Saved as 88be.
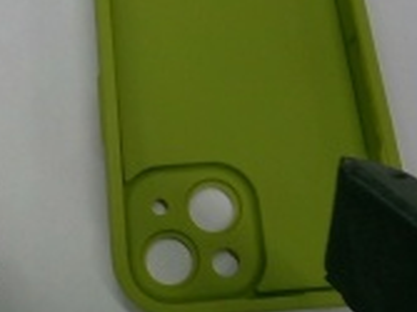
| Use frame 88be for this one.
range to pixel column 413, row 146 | 16.5 cm |
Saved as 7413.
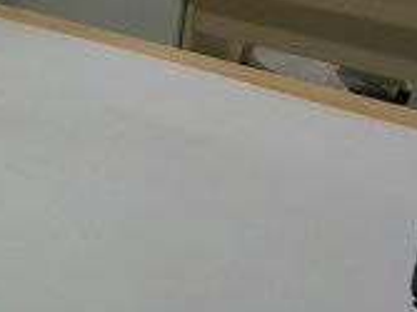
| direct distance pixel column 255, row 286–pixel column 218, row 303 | 2.2 cm |
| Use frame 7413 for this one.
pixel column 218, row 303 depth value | 23.1 cm |
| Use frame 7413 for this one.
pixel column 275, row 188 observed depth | 31.9 cm |
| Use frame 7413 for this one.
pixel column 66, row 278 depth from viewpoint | 22.7 cm |
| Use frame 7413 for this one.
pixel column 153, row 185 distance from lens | 30.0 cm |
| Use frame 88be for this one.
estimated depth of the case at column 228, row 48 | 16.3 cm |
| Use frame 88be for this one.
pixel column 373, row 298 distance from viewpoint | 9.2 cm |
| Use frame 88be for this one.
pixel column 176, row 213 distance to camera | 14.8 cm |
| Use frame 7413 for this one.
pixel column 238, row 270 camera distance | 25.1 cm |
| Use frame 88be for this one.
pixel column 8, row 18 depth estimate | 15.5 cm |
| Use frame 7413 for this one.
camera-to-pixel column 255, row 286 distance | 24.4 cm |
